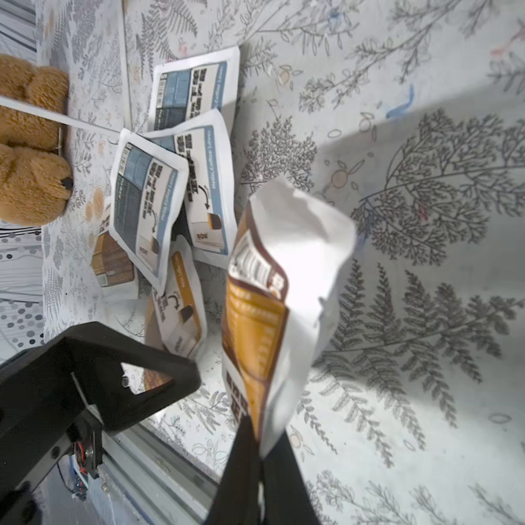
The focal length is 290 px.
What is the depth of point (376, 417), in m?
0.143
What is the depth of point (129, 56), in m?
0.322
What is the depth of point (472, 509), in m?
0.118
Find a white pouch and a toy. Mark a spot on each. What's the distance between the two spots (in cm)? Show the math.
White pouch: pixel (198, 139), depth ~ 19.0 cm
Toy: pixel (20, 177), depth ~ 42.8 cm
Offset across the image ~ 31.3 cm
Depth offset = 42.8 - 19.0 = 23.8 cm
Total distance = sqrt(offset across the image**2 + depth offset**2) = sqrt(31.3**2 + 23.8**2) = 39.3 cm
